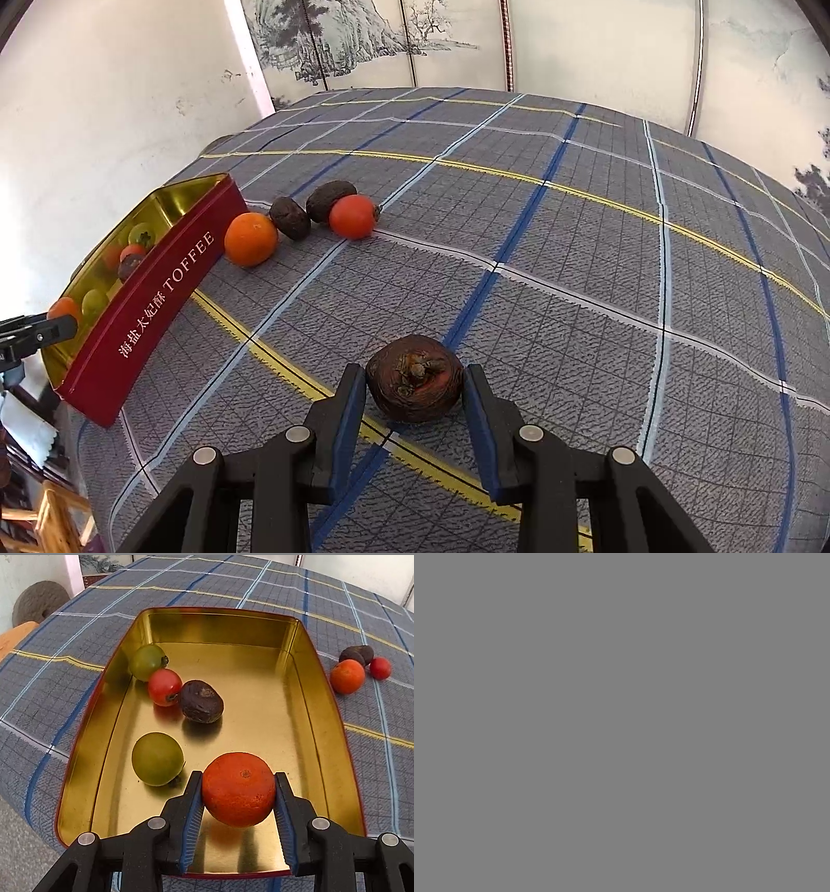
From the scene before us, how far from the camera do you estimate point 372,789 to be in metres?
0.163

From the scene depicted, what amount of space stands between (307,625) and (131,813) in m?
0.329

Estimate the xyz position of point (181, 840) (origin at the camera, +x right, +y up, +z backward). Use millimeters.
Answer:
(-9, -38, -71)

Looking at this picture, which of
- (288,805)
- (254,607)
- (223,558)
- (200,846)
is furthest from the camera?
(223,558)

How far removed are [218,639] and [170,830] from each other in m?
0.227

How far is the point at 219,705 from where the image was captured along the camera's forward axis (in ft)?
0.624

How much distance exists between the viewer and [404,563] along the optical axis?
509 mm

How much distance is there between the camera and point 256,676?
0.237 metres

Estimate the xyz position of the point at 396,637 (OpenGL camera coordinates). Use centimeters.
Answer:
(35.5, 16.4, -32.1)

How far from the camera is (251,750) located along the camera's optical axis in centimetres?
18.9

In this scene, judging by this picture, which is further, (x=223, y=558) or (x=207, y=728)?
(x=223, y=558)

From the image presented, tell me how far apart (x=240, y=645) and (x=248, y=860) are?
0.221 metres

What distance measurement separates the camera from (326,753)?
6.48 inches

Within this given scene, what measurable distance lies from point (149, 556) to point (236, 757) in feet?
2.151

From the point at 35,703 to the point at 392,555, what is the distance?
111.4 cm

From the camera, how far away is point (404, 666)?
10.56 inches

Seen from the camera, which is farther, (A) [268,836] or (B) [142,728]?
(B) [142,728]

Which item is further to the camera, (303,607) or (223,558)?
(223,558)

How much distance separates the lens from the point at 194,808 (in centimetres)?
9.0

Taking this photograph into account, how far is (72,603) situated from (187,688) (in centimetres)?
36.0

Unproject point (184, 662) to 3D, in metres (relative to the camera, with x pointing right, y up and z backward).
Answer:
(-0.025, 0.064, -0.247)

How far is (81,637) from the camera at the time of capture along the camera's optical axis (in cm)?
28.6

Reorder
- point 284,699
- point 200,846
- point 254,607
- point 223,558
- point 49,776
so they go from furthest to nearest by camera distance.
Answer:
1. point 223,558
2. point 254,607
3. point 284,699
4. point 49,776
5. point 200,846
